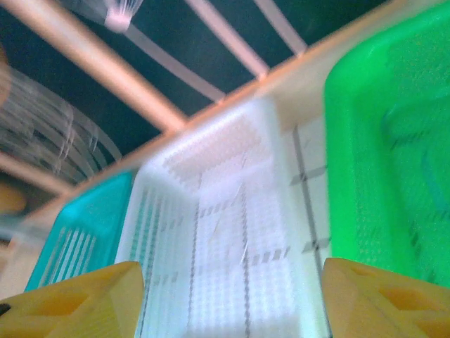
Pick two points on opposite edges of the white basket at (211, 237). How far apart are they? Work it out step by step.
Physical size ≈ 24.4 cm
Edges: (118, 249), (291, 217)
Size in the image = sqrt((291 - 118)^2 + (249 - 217)^2) = 176 px
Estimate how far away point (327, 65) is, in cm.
35.4
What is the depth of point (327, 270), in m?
0.09
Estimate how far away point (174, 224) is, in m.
0.46
